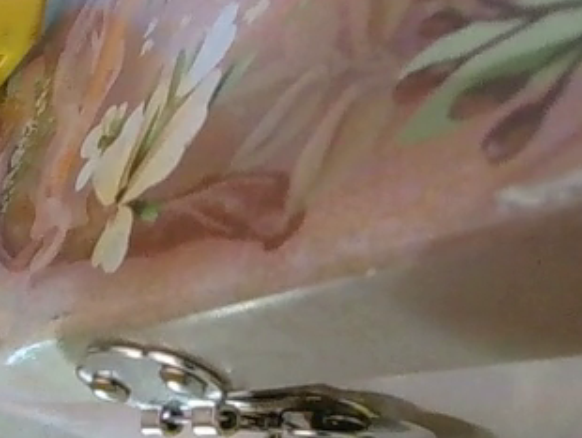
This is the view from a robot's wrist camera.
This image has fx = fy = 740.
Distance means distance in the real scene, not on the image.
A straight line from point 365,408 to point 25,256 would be 5.2 centimetres long.
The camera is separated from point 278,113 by 6.7 centimetres.
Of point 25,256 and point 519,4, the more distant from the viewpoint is point 25,256.
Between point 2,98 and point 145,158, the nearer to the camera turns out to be point 145,158.
